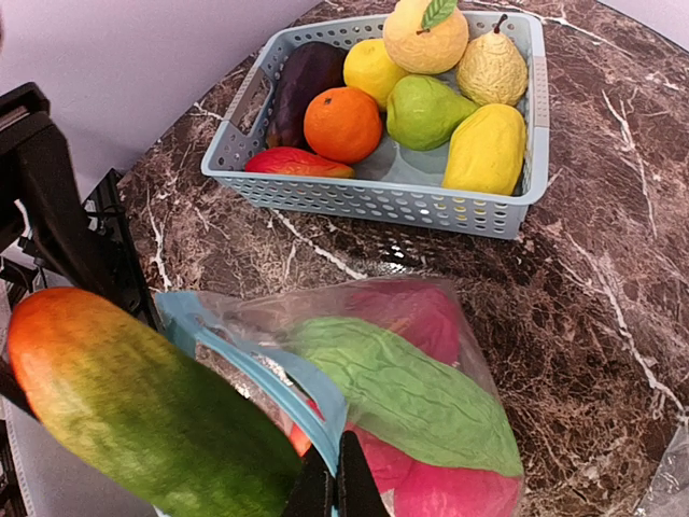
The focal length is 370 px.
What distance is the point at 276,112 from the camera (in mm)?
363

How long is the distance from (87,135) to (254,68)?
34.8cm

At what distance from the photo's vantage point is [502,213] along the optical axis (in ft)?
0.788

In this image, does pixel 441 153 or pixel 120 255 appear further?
pixel 120 255

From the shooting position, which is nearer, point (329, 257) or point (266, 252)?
point (329, 257)

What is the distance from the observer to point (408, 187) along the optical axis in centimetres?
24.1

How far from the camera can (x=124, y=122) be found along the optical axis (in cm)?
51.5

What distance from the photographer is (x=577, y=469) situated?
20.2cm

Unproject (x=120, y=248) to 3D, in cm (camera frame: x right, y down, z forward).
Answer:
(-29.6, -1.5, 45.2)

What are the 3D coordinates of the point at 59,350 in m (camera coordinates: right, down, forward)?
(-0.077, 0.025, 0.081)

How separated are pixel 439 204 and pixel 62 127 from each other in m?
0.578

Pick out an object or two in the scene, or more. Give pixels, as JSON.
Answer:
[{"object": "light-blue zipper strip", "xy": [269, 366]}, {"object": "light-blue mesh basket", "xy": [377, 199]}]

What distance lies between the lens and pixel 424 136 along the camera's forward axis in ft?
0.974

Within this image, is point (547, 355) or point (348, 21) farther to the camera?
point (348, 21)

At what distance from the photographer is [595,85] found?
296mm

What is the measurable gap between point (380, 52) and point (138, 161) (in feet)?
1.422

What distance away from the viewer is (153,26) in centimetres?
43.1

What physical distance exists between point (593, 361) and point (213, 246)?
0.387 meters
